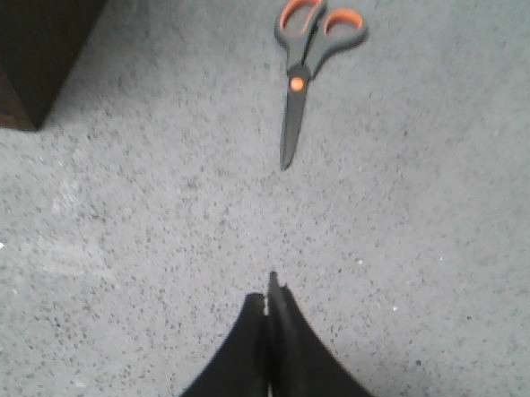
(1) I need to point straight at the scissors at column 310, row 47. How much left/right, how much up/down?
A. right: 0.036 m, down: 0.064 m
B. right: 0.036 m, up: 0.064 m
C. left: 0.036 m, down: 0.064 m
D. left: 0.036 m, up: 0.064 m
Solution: B. right: 0.036 m, up: 0.064 m
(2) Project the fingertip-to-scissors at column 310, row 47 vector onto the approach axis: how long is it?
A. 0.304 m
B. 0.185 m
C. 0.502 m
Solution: A. 0.304 m
